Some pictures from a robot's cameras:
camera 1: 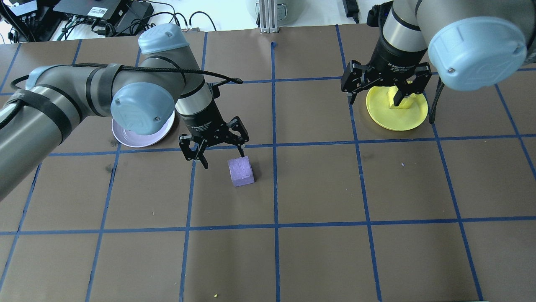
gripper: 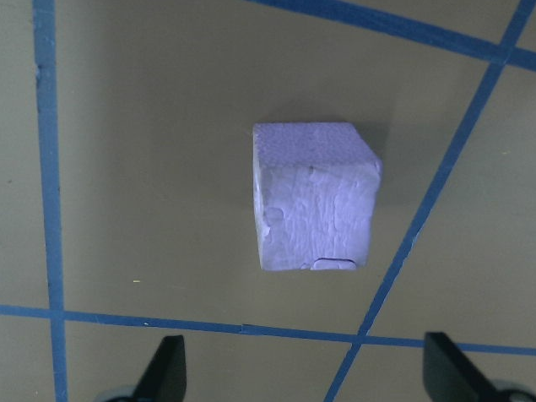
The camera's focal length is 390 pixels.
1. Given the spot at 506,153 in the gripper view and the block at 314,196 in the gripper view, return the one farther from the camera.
spot at 506,153 in the gripper view
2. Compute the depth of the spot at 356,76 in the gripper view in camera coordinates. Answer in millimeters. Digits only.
217
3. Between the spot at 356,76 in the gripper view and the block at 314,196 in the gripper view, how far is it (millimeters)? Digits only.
80
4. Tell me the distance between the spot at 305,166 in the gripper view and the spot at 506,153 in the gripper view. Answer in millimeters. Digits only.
156
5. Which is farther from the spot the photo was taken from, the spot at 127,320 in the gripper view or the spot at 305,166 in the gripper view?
spot at 127,320 in the gripper view
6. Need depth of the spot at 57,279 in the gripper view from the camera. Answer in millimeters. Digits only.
272
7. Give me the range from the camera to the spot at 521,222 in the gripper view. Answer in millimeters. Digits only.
281
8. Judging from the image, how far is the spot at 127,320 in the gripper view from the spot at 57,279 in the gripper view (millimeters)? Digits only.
59
